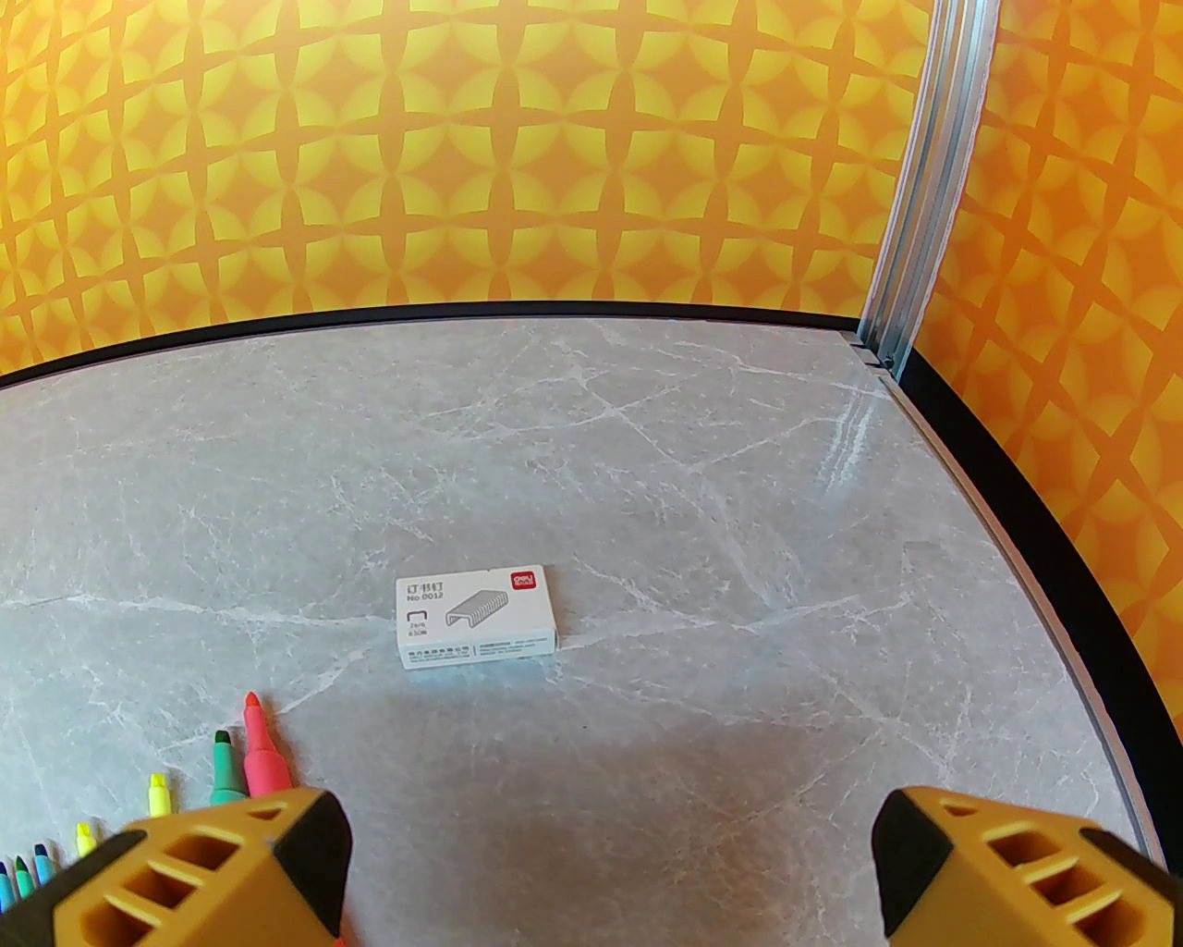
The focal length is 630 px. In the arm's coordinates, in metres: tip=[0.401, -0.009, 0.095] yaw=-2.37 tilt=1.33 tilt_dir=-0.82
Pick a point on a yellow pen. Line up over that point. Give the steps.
Yellow pen: at (158, 787)
Going straight down, the gripper lands at: (573, 916)
Gap right in the picture ≈ -0.141 m
Gap up in the picture ≈ 0.014 m
Picture right, in the arm's axes = (cos(yaw), sin(yaw)) = (cos(-2.37), sin(-2.37)) = (-0.717, -0.697)
Picture up, in the arm's axes = (-sin(yaw), cos(yaw)) = (0.697, -0.717)
Move = gap right × picture right + gap up × picture up = -0.141 × (-0.717, -0.697) + 0.014 × (0.697, -0.717) = (0.111, 0.088) m
New position = tip + move = (0.401, -0.009) + (0.111, 0.088) = (0.512, 0.079) m
Length of the move = √(0.111² + 0.088²) = 0.142 m
Lined up before moving (within 0.02 m)? 0.142 ≥ 0.02, so no
